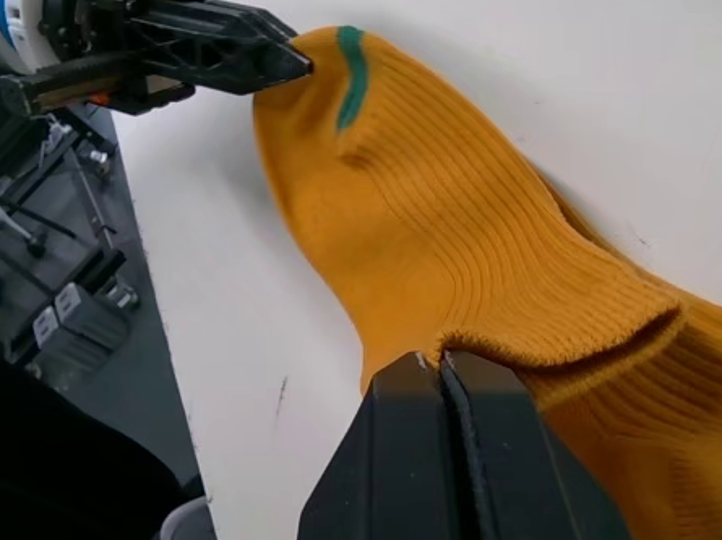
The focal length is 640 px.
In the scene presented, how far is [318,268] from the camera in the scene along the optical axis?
23.2 cm

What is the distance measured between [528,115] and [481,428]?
0.594 ft

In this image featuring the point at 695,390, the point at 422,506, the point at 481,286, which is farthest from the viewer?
the point at 481,286

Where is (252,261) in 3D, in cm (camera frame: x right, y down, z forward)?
(-4.7, -0.3, 27.9)

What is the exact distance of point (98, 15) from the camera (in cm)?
24.6

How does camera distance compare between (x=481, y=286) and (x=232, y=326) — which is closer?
(x=481, y=286)

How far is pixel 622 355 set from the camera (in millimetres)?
116

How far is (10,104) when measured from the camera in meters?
0.233

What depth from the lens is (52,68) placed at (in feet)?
0.778

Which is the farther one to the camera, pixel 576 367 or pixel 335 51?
pixel 335 51

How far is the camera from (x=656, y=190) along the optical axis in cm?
18.0

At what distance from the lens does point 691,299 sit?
15.1 cm

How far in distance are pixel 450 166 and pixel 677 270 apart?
0.074m

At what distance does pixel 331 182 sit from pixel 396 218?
0.115 ft

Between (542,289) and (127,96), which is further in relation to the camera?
(127,96)

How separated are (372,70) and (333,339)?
0.306ft

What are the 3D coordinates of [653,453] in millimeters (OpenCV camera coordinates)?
(64, 40, 135)

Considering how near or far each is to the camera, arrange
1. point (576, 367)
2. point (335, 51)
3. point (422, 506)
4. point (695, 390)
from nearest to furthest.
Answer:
point (422, 506) → point (576, 367) → point (695, 390) → point (335, 51)

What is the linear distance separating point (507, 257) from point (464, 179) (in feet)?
0.105

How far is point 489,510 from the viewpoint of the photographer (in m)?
0.060

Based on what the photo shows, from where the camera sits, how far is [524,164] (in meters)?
0.190

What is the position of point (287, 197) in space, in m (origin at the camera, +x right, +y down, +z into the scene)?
(-0.028, -0.027, 0.246)
